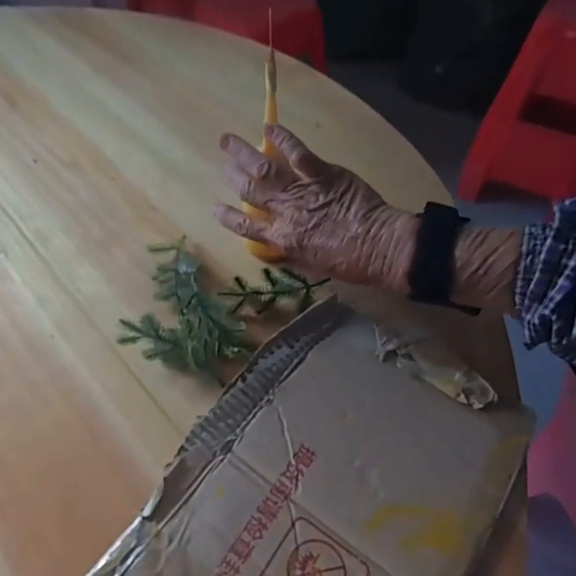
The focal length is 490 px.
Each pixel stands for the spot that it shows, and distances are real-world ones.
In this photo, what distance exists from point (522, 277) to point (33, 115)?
582 millimetres

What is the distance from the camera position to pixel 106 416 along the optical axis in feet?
1.19

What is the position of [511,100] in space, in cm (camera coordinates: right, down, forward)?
(64.7, -54.4, 141.5)

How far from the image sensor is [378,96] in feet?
6.87

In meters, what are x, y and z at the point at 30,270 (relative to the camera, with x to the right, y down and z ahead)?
(-0.236, -0.016, 0.447)

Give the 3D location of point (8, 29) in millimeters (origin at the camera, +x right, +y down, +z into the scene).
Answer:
(-414, -383, 722)

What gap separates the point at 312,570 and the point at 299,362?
141 millimetres

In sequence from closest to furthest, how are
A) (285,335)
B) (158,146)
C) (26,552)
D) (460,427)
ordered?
(26,552)
(460,427)
(285,335)
(158,146)

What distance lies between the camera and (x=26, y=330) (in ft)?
1.34

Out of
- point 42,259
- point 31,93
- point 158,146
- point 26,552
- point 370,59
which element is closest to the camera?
point 26,552

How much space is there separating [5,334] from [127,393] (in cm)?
12.3

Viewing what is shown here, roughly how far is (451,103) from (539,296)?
1.86 meters

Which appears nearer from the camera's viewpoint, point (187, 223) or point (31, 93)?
point (187, 223)

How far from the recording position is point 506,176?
1506 millimetres

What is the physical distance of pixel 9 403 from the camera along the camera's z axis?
1.213 feet

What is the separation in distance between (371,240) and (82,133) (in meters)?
0.41

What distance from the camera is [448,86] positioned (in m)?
1.90

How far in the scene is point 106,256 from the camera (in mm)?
461

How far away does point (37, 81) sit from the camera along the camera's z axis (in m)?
0.64

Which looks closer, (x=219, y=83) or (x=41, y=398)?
(x=41, y=398)

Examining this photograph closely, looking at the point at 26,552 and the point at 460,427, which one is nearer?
the point at 26,552

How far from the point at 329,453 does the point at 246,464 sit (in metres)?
0.06

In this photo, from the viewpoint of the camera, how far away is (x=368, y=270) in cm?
34.2
